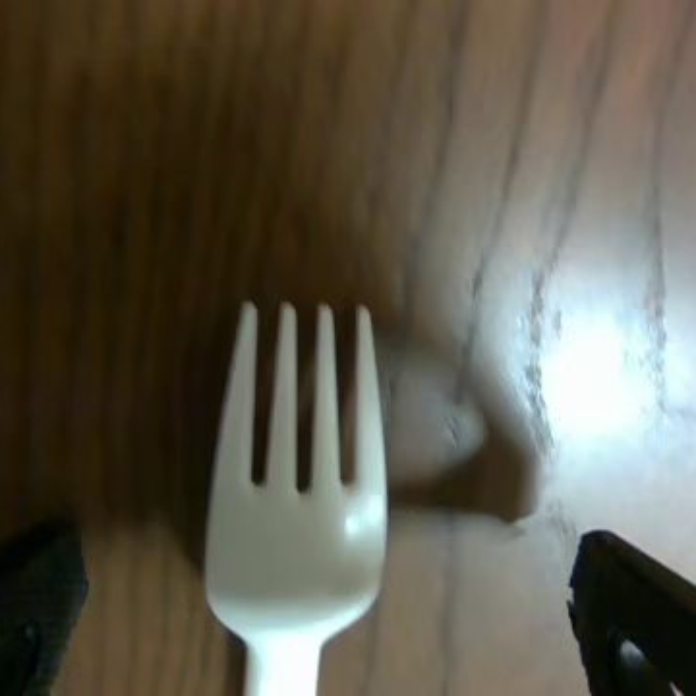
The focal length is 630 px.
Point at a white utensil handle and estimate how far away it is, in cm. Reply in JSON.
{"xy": [283, 660], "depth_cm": 9.9}
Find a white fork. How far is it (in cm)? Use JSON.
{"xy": [296, 542], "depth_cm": 8.6}
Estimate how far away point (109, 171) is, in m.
0.075
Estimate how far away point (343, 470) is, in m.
0.090
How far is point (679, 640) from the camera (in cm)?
6.8
